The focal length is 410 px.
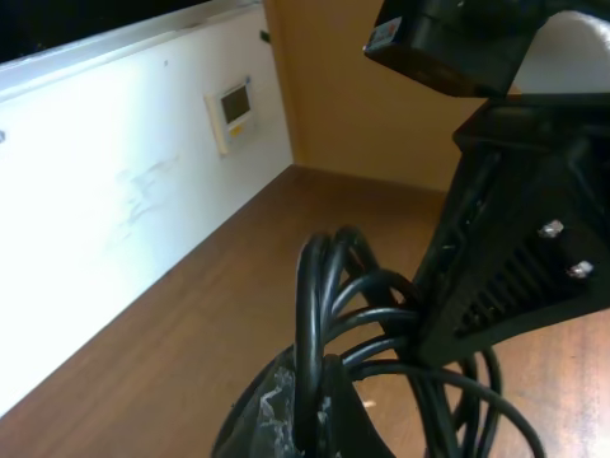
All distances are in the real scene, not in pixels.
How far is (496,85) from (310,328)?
10.2cm

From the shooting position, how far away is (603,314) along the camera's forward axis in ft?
1.864

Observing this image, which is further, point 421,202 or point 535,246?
point 421,202

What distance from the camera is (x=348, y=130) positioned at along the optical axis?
920 mm

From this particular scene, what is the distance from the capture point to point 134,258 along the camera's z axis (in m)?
0.704

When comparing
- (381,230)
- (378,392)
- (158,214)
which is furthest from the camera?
(381,230)

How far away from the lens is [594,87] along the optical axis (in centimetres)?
12.4

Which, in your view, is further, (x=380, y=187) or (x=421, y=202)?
(x=380, y=187)

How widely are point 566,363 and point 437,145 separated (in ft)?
1.535

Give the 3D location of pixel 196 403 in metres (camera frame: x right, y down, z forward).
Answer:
(-0.143, 0.230, 0.545)

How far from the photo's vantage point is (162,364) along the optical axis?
605mm

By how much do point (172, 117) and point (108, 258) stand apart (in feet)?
0.840

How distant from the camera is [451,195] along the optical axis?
15.2cm

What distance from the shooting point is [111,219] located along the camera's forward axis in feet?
2.133

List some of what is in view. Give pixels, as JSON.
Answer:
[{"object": "cord", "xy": [322, 305]}]

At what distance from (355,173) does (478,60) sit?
862 millimetres

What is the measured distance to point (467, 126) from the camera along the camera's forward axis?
162mm

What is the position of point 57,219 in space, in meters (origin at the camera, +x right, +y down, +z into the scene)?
(-0.343, -0.013, 0.579)
